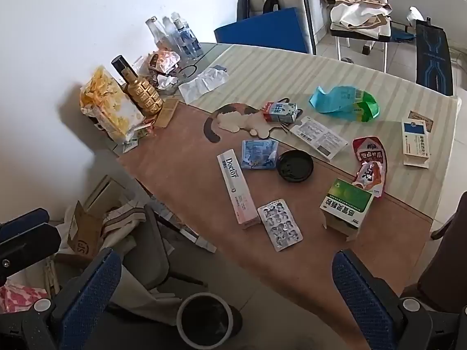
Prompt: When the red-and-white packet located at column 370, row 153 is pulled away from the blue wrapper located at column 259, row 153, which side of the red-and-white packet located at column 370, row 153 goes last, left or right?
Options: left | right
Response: left

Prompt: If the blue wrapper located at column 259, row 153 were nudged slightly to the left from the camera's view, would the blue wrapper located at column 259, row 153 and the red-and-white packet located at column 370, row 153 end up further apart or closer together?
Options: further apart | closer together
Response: further apart

